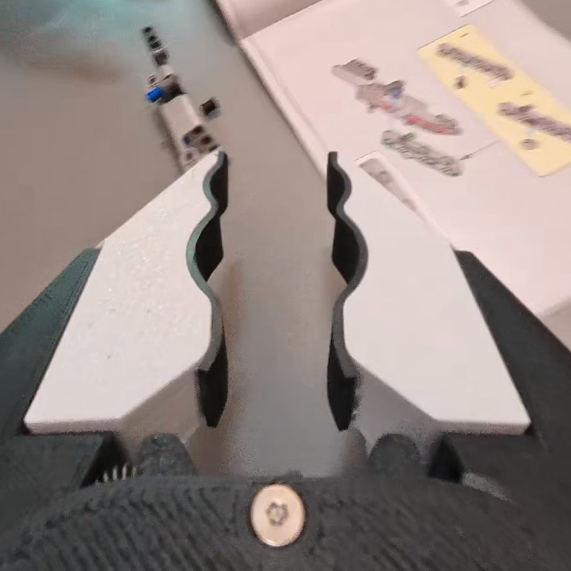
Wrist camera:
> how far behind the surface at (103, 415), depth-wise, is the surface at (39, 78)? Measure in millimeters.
192
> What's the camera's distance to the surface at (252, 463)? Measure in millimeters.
161
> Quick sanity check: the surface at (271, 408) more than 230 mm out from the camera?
No
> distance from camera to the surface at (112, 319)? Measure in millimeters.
79
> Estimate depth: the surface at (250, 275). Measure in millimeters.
184
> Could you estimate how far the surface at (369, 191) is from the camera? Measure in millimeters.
109
